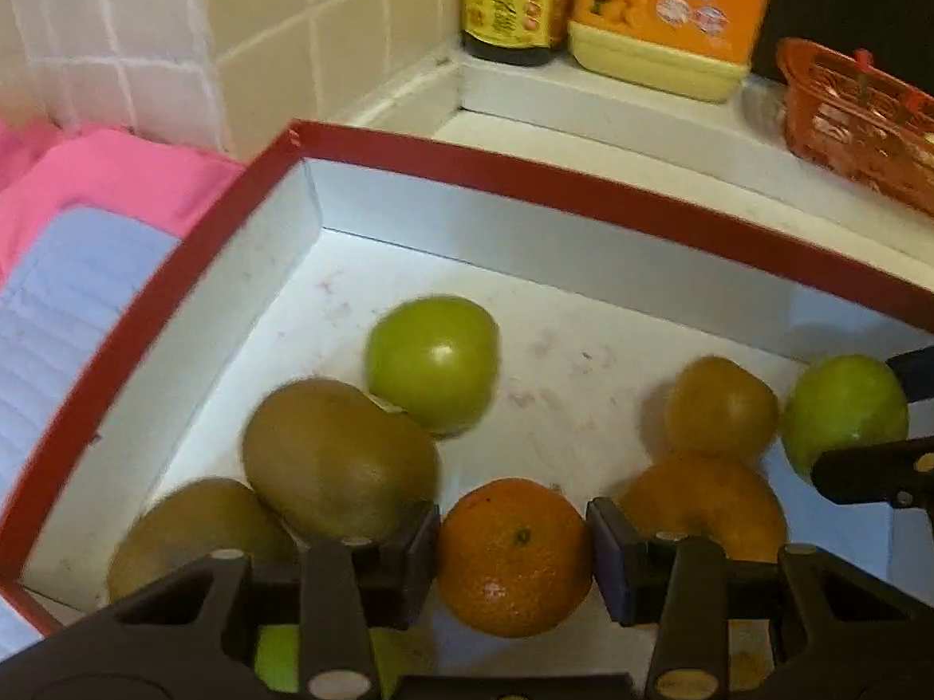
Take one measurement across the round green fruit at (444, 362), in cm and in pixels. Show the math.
Actual size ≈ 4.8 cm
Edges: (381, 320), (493, 395)
Size in pixels = √((493 - 381)² + (395 - 320)²) = 135 px
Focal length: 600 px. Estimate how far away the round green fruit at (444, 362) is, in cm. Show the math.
Depth = focal length × actual size / size in pixels = 600 × 4.8 / 135 = 21.3 cm
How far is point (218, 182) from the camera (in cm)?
26.0
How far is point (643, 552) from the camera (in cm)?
10.7
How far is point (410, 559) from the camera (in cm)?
11.0
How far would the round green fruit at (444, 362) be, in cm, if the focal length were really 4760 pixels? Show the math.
Depth = focal length × actual size / size in pixels = 4760 × 4.8 / 135 = 169.2 cm
